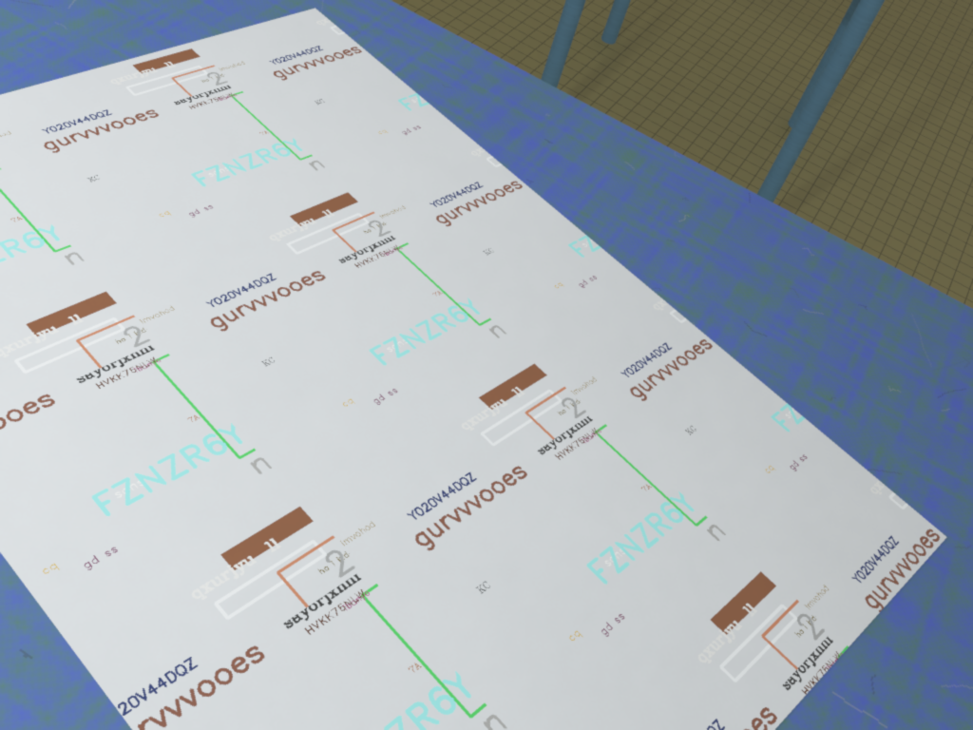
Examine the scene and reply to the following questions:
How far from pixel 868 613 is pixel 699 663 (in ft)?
0.181

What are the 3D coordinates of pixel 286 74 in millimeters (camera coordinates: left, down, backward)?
(72, -105, -395)

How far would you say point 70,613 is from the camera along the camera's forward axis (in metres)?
0.244

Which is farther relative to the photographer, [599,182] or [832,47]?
[832,47]

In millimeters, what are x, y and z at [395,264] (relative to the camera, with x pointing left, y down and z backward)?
(28, -31, -343)

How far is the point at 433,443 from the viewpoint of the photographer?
11.80 inches

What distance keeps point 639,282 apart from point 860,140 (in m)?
1.819

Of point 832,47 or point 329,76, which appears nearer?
point 329,76

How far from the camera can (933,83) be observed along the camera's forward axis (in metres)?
2.238

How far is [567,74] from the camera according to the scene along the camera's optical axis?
193.8 centimetres

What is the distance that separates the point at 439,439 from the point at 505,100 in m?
0.169

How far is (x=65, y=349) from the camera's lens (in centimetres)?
29.2

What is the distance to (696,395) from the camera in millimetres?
336

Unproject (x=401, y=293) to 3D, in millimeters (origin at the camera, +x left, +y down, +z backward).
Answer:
(26, -22, -335)

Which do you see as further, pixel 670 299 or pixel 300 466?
pixel 670 299

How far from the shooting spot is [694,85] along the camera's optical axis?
6.609 feet

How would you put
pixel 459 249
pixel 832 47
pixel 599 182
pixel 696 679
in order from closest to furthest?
1. pixel 696 679
2. pixel 459 249
3. pixel 599 182
4. pixel 832 47

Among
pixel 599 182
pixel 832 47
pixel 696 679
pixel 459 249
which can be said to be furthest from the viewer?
pixel 832 47

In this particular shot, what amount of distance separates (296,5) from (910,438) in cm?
27.6

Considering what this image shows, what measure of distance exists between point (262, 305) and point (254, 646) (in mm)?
108

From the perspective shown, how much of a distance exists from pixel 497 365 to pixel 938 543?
0.138 meters

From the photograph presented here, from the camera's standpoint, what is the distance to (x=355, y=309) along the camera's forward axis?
32.6 cm

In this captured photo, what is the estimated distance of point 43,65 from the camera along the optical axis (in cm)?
36.7
